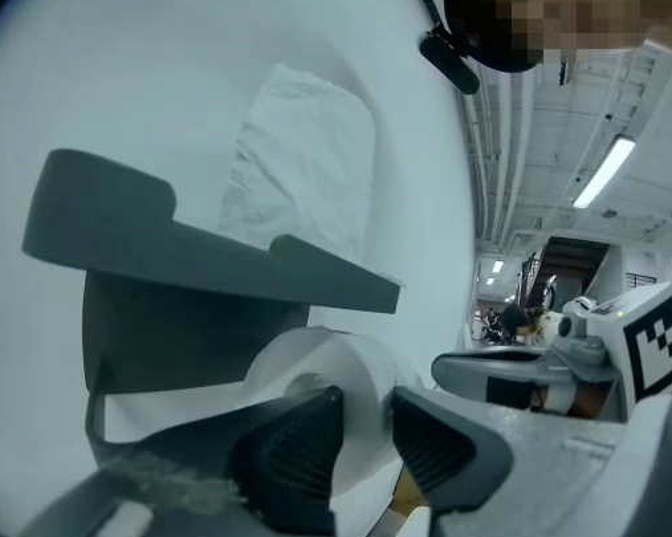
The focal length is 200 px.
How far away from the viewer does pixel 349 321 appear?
248 millimetres

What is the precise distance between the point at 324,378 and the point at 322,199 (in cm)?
9.1

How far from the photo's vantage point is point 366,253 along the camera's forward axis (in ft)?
0.872

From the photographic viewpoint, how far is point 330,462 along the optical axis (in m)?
0.081

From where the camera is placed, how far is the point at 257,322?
0.492 ft

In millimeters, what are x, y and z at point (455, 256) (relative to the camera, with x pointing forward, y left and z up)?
(973, -644, 72)

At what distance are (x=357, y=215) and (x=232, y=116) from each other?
0.123 meters

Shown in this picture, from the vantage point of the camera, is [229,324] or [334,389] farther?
[229,324]

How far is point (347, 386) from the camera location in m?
0.095

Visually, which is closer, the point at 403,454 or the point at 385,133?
the point at 403,454

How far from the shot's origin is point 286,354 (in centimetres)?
11.0

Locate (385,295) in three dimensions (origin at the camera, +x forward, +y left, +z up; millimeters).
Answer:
(112, -28, -15)

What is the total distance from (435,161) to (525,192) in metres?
2.393

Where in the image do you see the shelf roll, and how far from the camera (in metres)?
(302, 166), 0.075 metres

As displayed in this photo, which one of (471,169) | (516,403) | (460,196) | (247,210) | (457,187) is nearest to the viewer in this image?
(247,210)

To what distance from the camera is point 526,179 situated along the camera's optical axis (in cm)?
157.6

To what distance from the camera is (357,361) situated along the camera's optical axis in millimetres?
96

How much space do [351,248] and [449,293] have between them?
100.6cm
